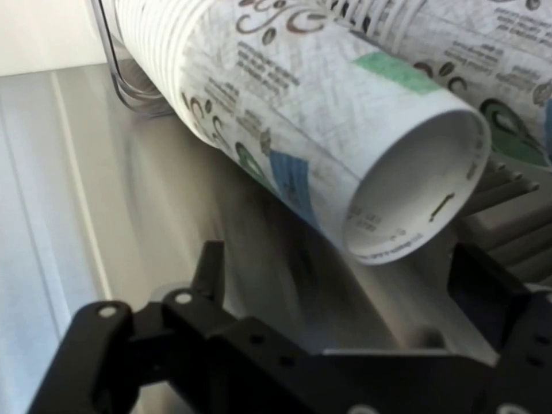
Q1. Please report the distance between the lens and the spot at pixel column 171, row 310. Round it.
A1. about 11 cm

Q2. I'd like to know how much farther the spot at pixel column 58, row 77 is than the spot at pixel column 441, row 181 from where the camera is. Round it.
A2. about 19 cm

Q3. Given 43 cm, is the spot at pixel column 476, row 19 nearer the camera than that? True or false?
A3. true

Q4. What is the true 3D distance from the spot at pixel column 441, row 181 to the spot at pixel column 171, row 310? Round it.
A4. about 9 cm

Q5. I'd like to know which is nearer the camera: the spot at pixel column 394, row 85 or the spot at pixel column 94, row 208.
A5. the spot at pixel column 394, row 85

